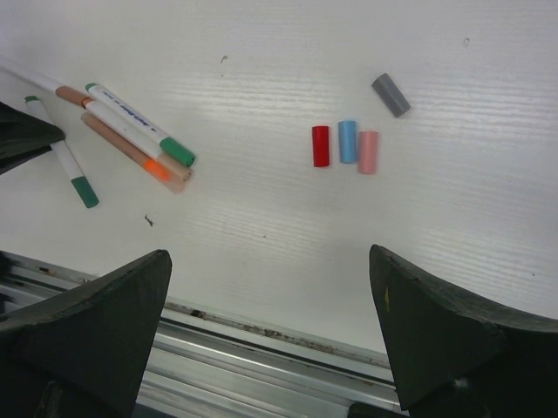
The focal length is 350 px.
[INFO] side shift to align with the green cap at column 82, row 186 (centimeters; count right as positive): -18.6
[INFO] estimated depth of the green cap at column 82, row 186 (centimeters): 33.0
